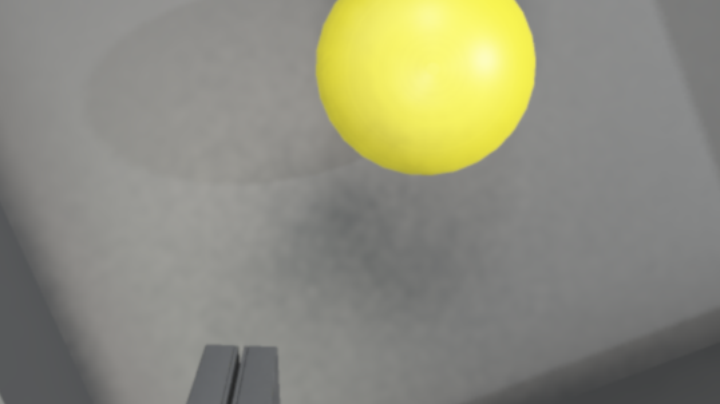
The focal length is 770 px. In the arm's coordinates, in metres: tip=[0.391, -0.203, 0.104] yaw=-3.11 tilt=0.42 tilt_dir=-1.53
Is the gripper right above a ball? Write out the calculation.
Ball: at (424, 64)
Where the gripper would land: (299, 237)
Gap right in the picture ~ 0.033 m
Gap up in the picture ~ 0.055 m
Picture right, in the arm's axes = (cos(yaw), sin(yaw)) = (cos(-3.11), sin(-3.11)) = (-1.000, -0.032)
Picture up, in the arm's axes = (-sin(yaw), cos(yaw)) = (0.032, -1.000)
Move = gap right * picture right + gap up * picture up = 0.033 * (-1.000, -0.032) + 0.055 * (0.032, -1.000) = (-0.031, -0.056) m
Goal = tip + move = (0.391, -0.203) + (-0.031, -0.056) = (0.360, -0.259) m
Length of the move = sqrt((-0.031)**2 + (-0.056)**2) = 0.064 m
Lined up (within 0.02 m)? 0.064 >= 0.02, so no
